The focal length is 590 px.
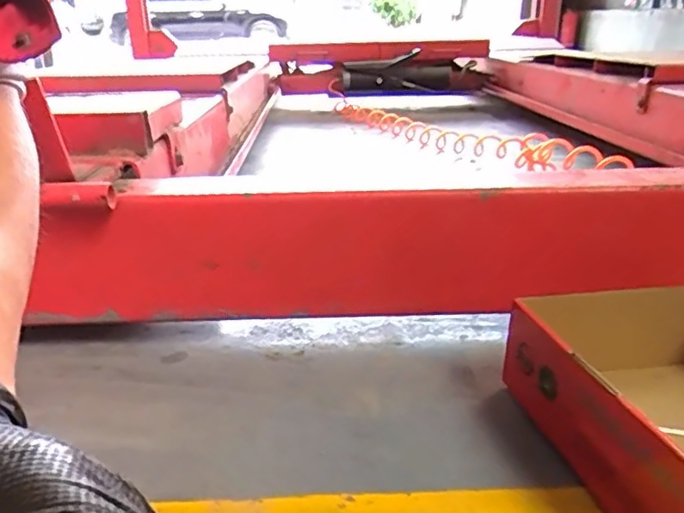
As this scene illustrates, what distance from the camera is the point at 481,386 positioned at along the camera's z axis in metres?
0.594

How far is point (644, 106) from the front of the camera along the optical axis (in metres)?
1.278

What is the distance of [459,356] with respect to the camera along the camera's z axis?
2.134 ft

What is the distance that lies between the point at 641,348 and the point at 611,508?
0.256m

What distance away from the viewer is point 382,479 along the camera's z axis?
47.8 cm

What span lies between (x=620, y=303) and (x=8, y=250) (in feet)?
1.822

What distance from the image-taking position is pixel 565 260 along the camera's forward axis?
0.669 m

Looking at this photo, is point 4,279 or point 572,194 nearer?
point 4,279

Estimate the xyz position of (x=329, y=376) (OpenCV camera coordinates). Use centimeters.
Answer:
(-1.3, 12.6, 61.4)

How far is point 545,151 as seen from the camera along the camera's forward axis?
1277mm

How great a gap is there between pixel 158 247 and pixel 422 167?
3.799 feet

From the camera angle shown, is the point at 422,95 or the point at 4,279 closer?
the point at 4,279

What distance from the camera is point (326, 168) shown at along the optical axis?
6.587 ft

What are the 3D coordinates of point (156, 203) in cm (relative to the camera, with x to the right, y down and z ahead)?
(-20.0, -5.7, 62.8)

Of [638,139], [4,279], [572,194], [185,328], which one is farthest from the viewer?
[638,139]

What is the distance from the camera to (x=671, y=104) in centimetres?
126.5

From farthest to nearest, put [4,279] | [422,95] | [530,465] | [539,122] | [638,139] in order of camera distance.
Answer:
[422,95] → [539,122] → [638,139] → [530,465] → [4,279]

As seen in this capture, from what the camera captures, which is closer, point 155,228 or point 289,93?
point 155,228

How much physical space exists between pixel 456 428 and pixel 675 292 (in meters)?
0.260

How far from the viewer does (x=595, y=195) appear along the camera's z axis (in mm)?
618

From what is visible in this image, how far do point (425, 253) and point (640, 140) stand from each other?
3.135 ft

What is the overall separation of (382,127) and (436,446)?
4.997 ft

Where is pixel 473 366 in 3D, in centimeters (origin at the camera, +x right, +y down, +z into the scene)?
(14.1, 11.8, 63.0)
